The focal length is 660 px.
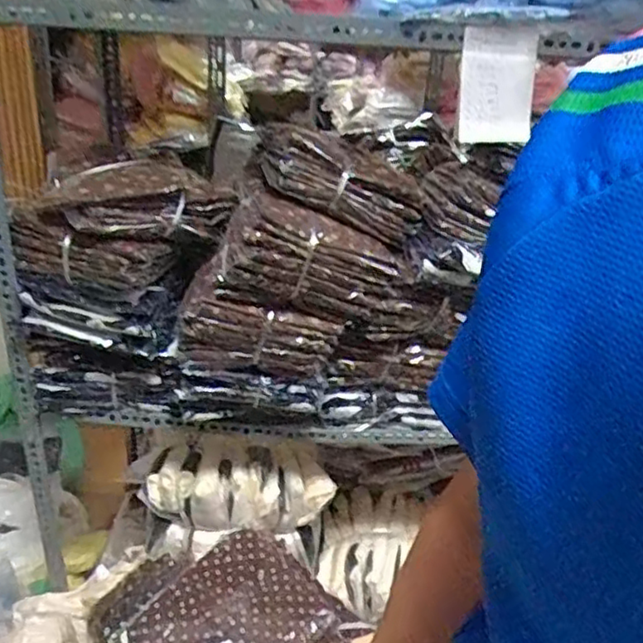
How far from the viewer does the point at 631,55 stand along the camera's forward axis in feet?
0.837

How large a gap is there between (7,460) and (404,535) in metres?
1.290

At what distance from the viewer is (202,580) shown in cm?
122.3

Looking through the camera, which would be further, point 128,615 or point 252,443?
point 252,443

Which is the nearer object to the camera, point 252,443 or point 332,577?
point 252,443

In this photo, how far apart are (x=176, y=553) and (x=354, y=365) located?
1.795ft

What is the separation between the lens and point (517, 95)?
1.004m

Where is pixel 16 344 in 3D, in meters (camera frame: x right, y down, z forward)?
(-0.533, 0.040, 1.157)

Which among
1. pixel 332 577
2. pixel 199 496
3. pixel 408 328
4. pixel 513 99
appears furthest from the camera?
pixel 332 577

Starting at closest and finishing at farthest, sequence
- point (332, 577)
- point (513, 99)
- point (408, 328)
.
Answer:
point (513, 99) → point (408, 328) → point (332, 577)

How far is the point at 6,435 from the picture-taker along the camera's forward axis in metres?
2.134

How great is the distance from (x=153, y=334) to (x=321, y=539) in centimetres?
78.0

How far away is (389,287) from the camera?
104.7 centimetres

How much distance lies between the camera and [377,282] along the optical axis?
3.400 feet

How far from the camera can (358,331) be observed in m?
1.077

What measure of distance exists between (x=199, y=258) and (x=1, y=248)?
0.312 m

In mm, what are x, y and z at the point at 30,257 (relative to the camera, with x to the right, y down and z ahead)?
(-466, -103, 1061)

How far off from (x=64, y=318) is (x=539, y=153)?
94.9 cm

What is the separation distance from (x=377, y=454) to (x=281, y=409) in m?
0.581

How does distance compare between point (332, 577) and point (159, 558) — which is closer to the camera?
point (159, 558)

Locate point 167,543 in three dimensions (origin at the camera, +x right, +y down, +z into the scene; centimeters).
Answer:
(-31.6, 45.7, 136.4)

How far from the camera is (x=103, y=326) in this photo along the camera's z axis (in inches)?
41.89

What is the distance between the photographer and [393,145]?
1504 millimetres
